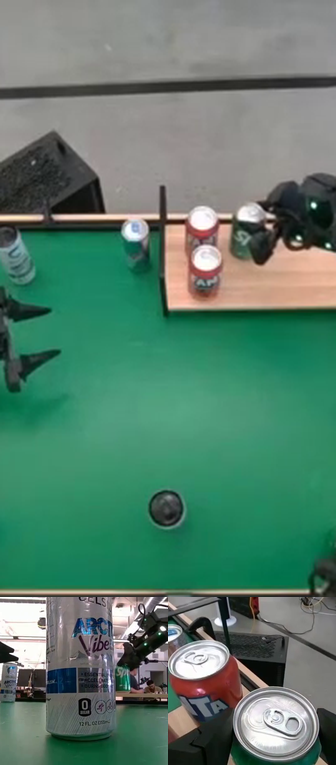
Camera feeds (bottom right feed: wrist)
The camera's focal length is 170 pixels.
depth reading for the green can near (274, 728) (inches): 4
